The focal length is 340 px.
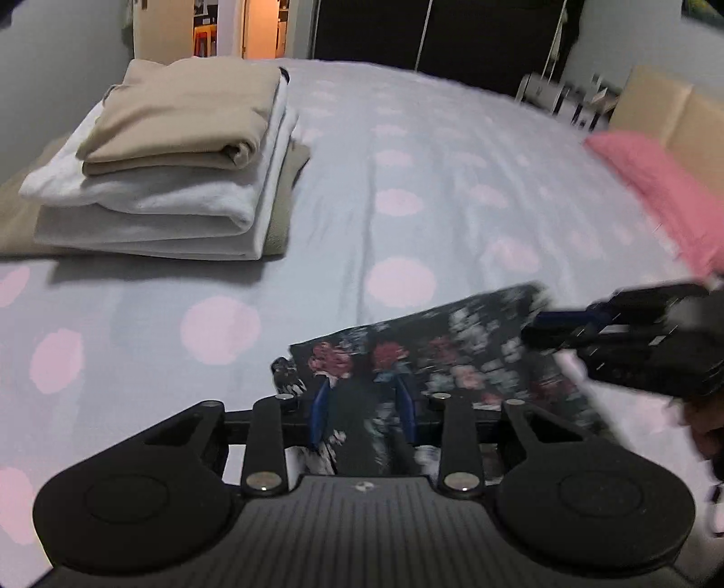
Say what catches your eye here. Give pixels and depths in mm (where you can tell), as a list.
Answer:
- flowery cloth (434, 358)
- pillow (656, 189)
- bed (453, 189): 476 mm

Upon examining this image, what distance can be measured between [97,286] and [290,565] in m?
0.34

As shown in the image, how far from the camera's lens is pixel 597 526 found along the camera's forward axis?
39 mm

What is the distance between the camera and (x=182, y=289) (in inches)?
10.84

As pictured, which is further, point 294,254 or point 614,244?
point 614,244

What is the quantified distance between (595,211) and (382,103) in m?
0.54

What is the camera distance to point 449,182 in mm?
487

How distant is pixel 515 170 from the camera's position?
0.58 metres

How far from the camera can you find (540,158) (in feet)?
2.24

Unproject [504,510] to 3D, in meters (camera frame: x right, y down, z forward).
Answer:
(0.025, 0.038, 0.050)

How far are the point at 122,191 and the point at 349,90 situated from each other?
720 millimetres

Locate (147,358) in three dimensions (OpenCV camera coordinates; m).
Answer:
(-0.179, 0.043, 0.227)

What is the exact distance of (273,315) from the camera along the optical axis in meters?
0.28

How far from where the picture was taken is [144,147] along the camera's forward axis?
0.651 feet

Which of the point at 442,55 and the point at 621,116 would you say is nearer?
the point at 621,116

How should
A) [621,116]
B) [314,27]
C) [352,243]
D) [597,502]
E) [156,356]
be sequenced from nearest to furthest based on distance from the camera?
[597,502] < [156,356] < [352,243] < [621,116] < [314,27]

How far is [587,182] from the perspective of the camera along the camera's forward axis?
66.5cm

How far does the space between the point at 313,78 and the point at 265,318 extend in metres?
0.84
